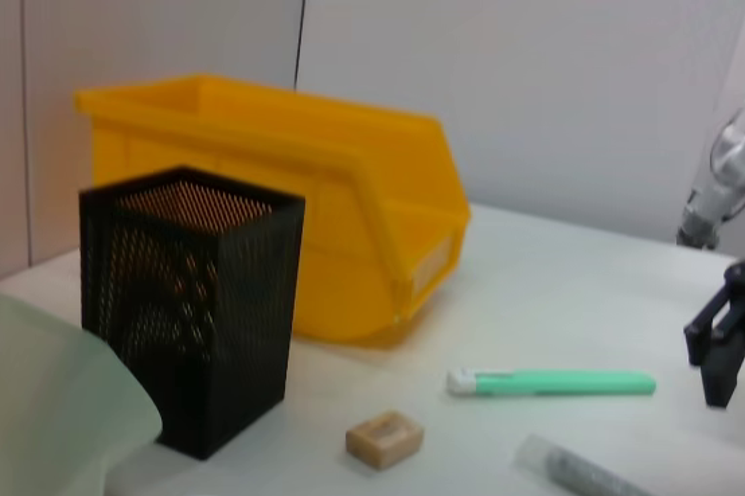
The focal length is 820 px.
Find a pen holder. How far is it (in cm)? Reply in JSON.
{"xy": [192, 309], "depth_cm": 33.9}
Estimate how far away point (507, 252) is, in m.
0.685
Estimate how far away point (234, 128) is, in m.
0.451
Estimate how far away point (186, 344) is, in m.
0.346
